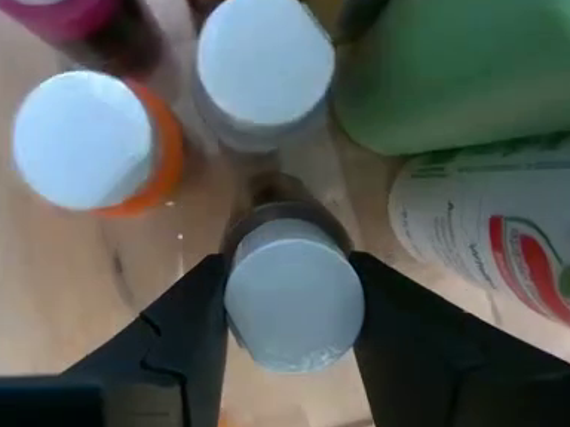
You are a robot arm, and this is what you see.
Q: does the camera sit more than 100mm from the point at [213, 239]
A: Yep.
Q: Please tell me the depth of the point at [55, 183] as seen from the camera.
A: ~8.9cm.
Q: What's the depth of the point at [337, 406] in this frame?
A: ~20.6cm.
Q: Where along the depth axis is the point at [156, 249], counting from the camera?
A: ~19.3cm.
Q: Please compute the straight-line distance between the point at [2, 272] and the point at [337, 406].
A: ~14.9cm.
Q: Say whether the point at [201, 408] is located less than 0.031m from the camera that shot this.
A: Nope.
